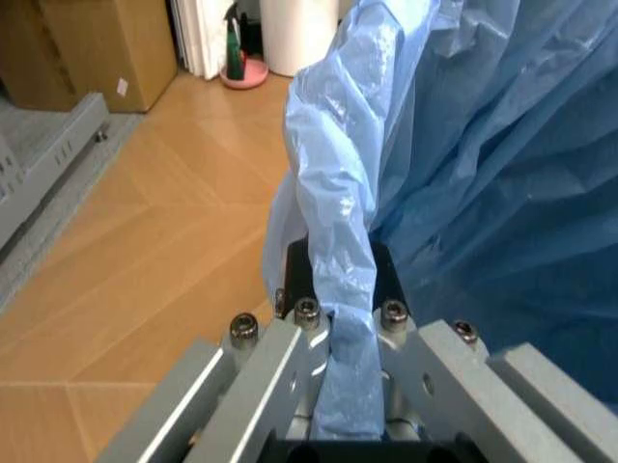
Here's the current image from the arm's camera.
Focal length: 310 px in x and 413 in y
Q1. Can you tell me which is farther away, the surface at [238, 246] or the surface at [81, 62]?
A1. The surface at [81, 62] lies farther out.

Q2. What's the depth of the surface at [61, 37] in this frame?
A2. 41.2 inches.

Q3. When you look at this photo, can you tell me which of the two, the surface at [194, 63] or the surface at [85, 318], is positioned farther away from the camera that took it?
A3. I'd go with the surface at [194, 63].

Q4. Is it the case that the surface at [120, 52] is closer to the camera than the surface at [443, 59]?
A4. nope

